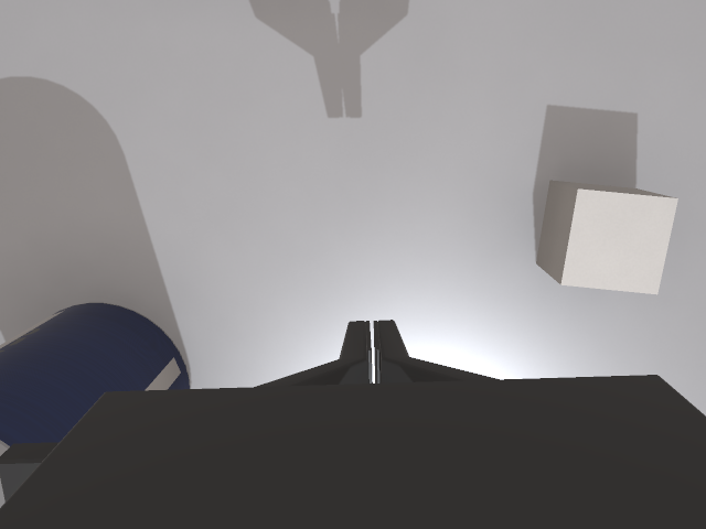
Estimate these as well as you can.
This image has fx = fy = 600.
Per the wrist feed, pointing the jaws at the cube at [606, 236] needs a move up.
The approach depth from the fingertips to the can at [79, 369] is about 28 mm.
Measured against the claw, the cube at [606, 236] lies right.
Of the spot at [194, 179] and the spot at [113, 24], the manipulator's fingertips sit nearer to the spot at [194, 179].
The axial distance from the jaws to the cube at [606, 236] is 50 mm.
From the end effector fingertips to the spot at [656, 215] it is 114 mm.
Seen from the wrist camera, the can at [79, 369] is offset from the fingertips by 94 mm left.
In this camera frame, the fingers aim at the can at [79, 369] once they move down.
